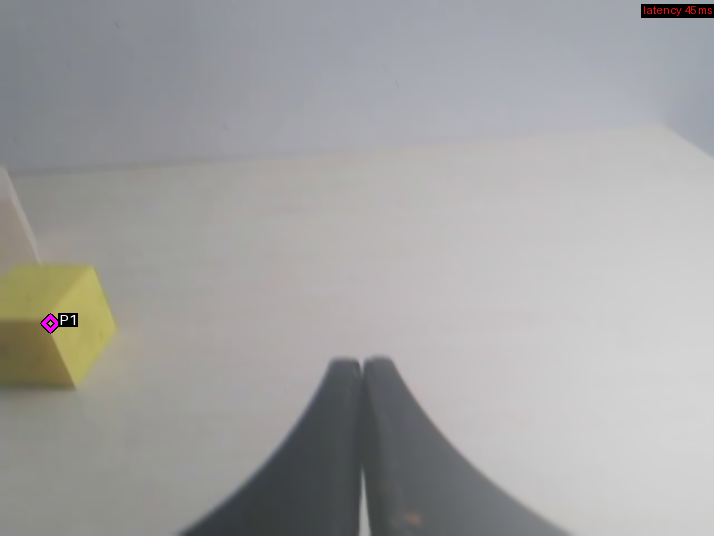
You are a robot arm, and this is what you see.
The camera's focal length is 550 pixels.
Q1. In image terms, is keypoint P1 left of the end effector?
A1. yes

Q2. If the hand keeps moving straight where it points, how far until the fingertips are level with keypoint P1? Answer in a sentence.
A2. Counting only the direction the gripper points, keypoint P1 is ahead of the jaw tips by 21.3 centimetres.

